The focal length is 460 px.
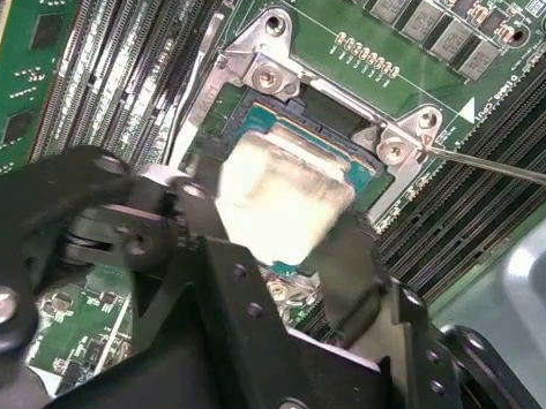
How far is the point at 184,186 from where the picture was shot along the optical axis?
0.383 feet

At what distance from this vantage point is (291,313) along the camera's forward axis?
0.630 ft

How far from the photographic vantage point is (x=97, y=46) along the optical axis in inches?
5.15

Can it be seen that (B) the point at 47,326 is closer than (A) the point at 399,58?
No

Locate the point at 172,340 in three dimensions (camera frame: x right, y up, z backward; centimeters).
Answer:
(-1.6, -2.2, -7.3)

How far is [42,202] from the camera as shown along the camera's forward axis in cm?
8.0

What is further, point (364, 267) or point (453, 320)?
point (453, 320)

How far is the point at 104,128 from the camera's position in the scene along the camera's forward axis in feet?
0.472

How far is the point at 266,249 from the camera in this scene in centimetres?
15.9

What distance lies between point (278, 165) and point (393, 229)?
0.054 metres

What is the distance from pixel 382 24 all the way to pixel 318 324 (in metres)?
0.120

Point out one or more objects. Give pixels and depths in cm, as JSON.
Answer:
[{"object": "cpu", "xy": [281, 201], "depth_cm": 14.8}]

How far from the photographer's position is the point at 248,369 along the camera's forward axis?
0.065 meters

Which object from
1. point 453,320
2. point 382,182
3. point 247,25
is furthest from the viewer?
point 453,320

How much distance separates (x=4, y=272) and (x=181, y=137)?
9.0 centimetres

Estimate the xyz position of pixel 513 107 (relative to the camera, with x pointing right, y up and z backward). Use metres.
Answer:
(0.073, 0.029, -0.144)

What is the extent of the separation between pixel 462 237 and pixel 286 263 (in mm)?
65

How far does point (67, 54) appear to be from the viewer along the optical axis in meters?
0.130
